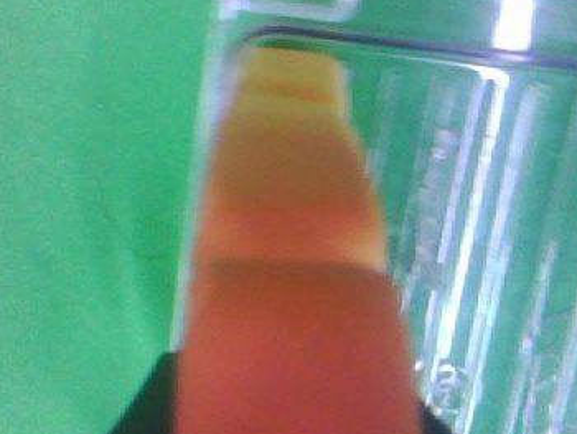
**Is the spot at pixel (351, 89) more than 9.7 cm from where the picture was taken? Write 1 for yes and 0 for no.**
1

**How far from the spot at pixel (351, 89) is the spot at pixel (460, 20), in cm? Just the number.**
2.8

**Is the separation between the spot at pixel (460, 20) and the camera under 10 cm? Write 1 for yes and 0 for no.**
0

